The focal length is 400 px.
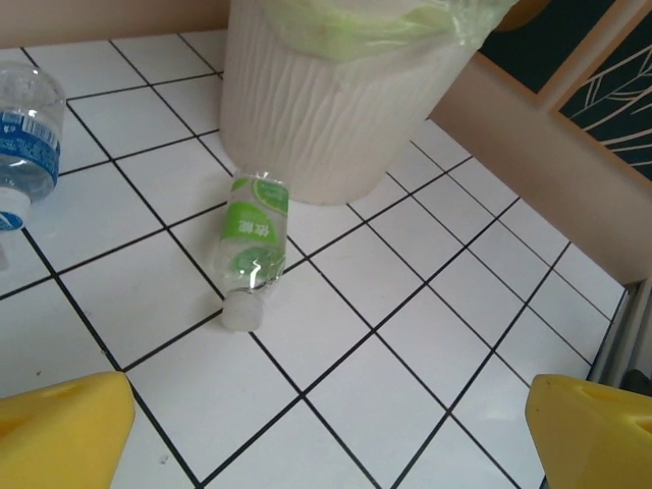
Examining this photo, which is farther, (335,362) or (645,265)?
(645,265)

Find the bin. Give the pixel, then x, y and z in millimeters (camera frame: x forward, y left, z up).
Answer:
(326, 102), at (351, -2, 126)

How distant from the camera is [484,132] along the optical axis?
0.698 metres

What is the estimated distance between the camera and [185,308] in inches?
13.53

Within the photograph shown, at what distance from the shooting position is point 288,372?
0.342 metres

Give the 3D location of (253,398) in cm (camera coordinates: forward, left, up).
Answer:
(31.9, 5.6, -12.1)

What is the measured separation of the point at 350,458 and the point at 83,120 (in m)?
0.426

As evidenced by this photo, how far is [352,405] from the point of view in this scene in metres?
0.343

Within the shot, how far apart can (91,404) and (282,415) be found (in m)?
0.263

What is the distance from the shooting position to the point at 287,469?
0.298 metres

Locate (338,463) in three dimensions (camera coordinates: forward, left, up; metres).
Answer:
(0.312, -0.011, -0.168)

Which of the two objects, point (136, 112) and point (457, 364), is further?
point (136, 112)

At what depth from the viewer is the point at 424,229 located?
511mm

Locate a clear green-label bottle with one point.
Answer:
[252, 245]

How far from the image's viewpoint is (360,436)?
33.0 centimetres

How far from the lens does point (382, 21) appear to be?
0.279 meters

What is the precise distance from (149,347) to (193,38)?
1.558ft

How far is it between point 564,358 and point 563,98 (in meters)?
0.388

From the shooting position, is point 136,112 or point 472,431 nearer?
point 472,431
